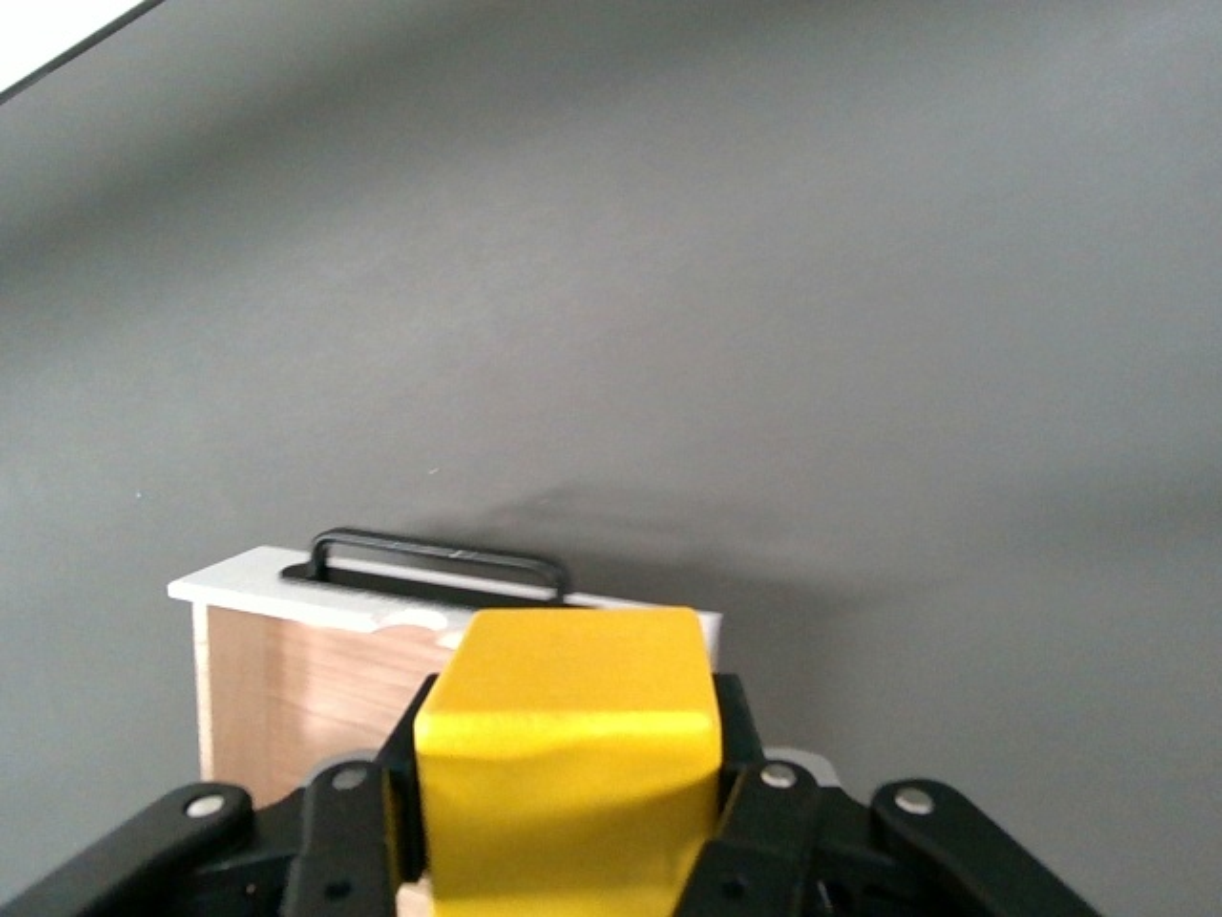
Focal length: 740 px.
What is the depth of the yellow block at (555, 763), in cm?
11.4
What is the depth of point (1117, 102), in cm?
42.0
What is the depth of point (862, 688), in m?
0.530
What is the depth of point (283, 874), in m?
0.102
